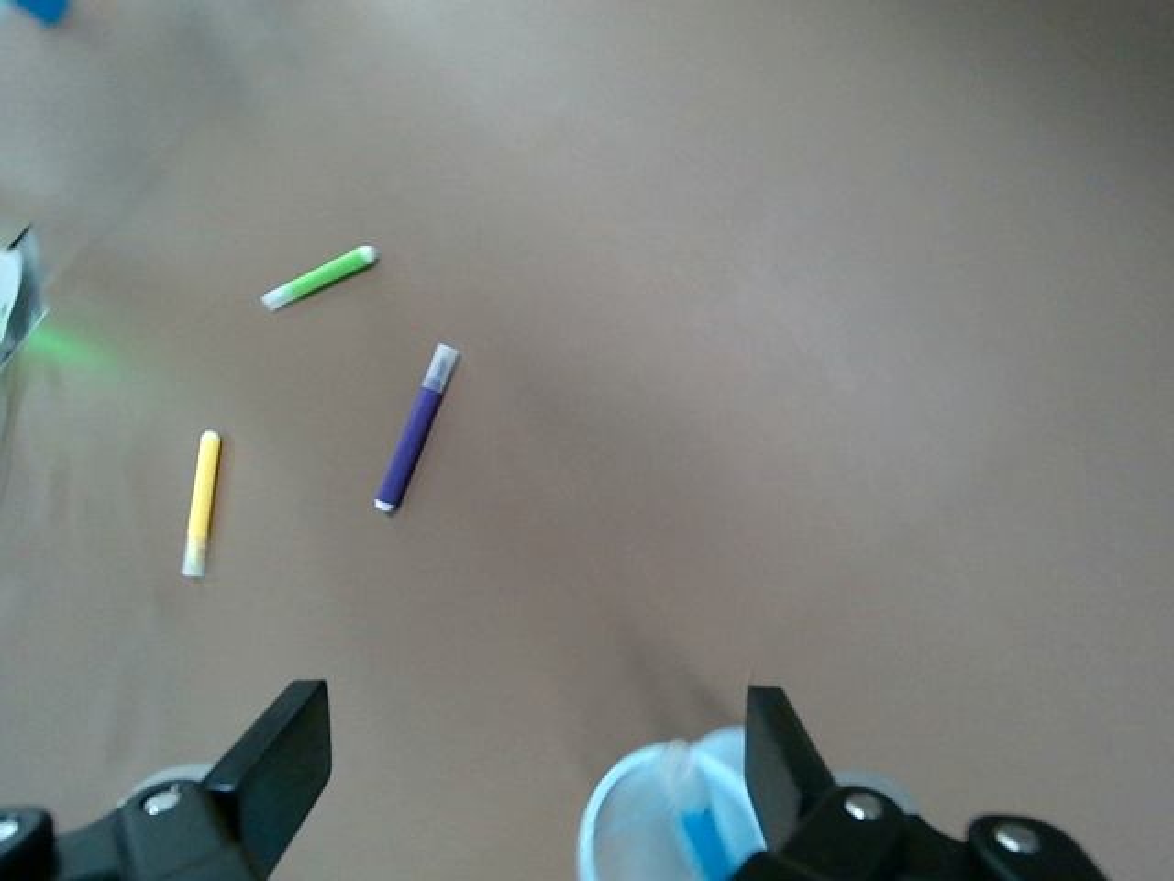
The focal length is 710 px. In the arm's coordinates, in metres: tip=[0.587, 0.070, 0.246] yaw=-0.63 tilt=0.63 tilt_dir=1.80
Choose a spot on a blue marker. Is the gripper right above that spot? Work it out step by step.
Blue marker: pixel (446, 356)
Going straight down, the gripper lands at: (793, 666)
Error right in the picture ≈ -0.238 m
Error up in the picture ≈ 0.223 m
Picture right, in the arm's axes = (cos(yaw), sin(yaw)) = (cos(-0.63), sin(-0.63)) = (0.808, -0.589)
Picture up, in the arm's axes = (-sin(yaw), cos(yaw)) = (0.589, 0.808)
Move = error right × picture right + error up × picture up = -0.238 × (0.808, -0.589) + 0.223 × (0.589, 0.808) = (-0.061, 0.320) m
Target = tip + move = (0.587, 0.070) + (-0.061, 0.320) = (0.526, 0.390) m
Length of the move = √((-0.061)² + 0.320²) = 0.326 m
Lined up (within 0.02 m)? 0.326 ≥ 0.02, so no
